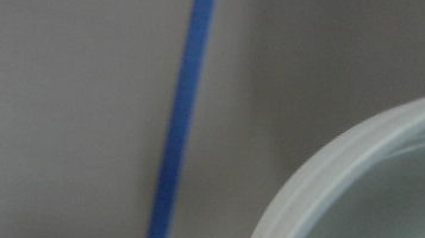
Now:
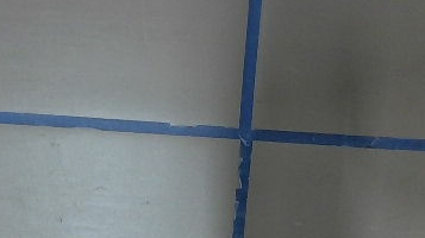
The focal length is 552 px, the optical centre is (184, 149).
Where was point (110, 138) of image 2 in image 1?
out of view
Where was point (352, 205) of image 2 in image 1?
out of view
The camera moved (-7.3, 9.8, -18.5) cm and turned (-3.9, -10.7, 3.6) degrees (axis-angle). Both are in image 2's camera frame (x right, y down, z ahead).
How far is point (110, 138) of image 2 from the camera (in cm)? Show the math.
In image 1: out of view, so can't triangulate
Estimated depth ≈ 45.6 cm
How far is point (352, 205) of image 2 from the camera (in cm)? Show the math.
In image 1: out of view, so can't triangulate
Estimated depth ≈ 46.0 cm
